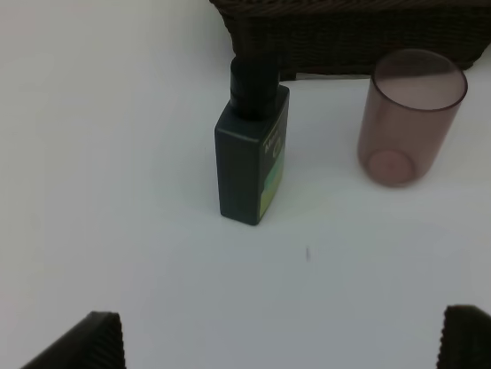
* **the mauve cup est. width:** 6.4 cm
